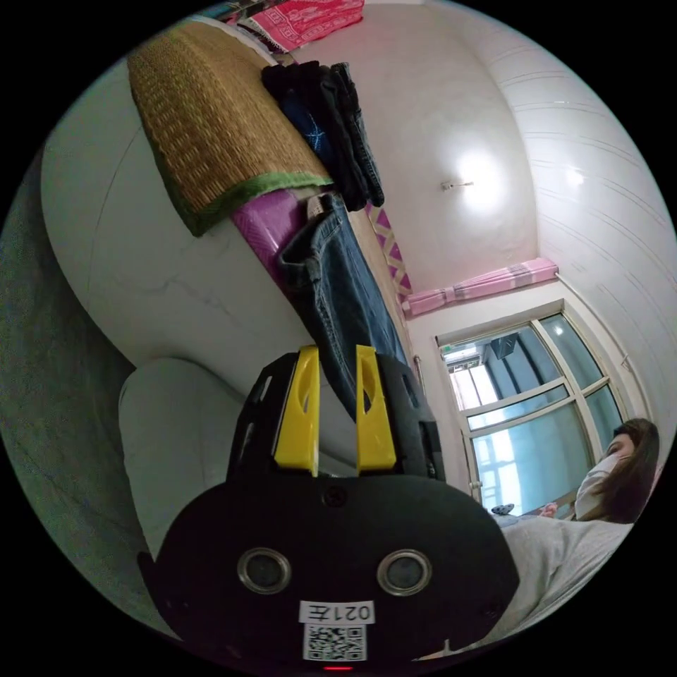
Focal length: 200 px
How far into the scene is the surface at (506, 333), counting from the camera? 218.8 cm.
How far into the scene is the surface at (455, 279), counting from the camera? 271.2 cm.
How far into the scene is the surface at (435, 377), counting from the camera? 205.4 cm.
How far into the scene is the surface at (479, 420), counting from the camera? 167.4 cm.
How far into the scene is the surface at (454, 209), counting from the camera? 200.1 cm.
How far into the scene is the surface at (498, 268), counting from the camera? 245.5 cm.
